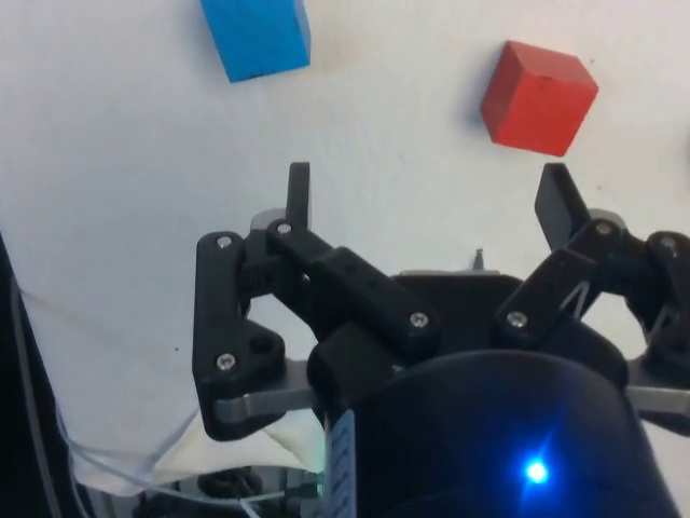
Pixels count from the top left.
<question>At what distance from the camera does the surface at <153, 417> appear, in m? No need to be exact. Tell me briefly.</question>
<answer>The camera is separated from the surface at <153, 417> by 0.67 meters.</answer>
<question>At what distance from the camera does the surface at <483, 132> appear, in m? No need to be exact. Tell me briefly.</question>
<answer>The camera is separated from the surface at <483, 132> by 0.47 meters.</answer>
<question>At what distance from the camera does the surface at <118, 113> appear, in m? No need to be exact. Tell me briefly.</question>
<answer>The camera is separated from the surface at <118, 113> by 0.46 meters.</answer>
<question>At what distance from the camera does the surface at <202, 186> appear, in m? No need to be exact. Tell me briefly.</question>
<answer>The camera is separated from the surface at <202, 186> by 0.49 meters.</answer>
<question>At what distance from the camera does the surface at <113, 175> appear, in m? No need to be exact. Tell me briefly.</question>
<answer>The camera is separated from the surface at <113, 175> by 0.49 meters.</answer>
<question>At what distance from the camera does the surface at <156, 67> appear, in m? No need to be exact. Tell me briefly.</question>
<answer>The camera is separated from the surface at <156, 67> by 0.44 meters.</answer>
